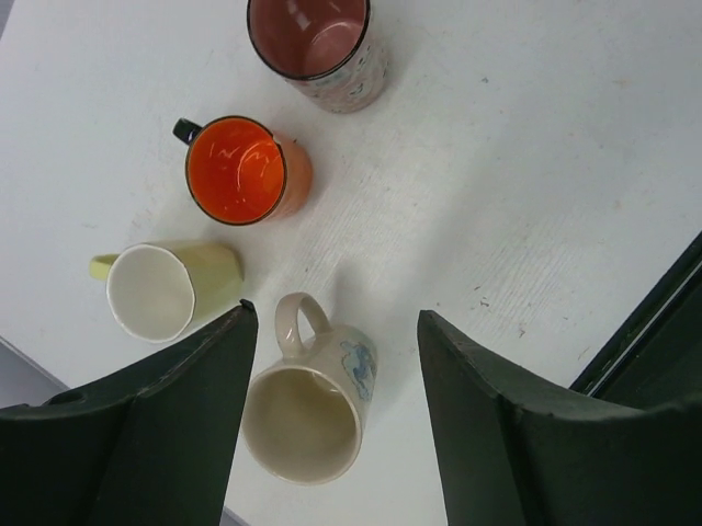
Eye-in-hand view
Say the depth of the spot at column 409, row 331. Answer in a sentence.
That's 16.6 inches.
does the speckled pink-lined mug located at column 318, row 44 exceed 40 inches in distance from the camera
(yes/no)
No
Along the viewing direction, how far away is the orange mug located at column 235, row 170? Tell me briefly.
Close to 16.5 inches.
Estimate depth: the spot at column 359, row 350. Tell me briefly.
Approximately 15.0 inches.
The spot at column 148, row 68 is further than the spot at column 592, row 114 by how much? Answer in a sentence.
The spot at column 148, row 68 is farther by 3.1 inches.
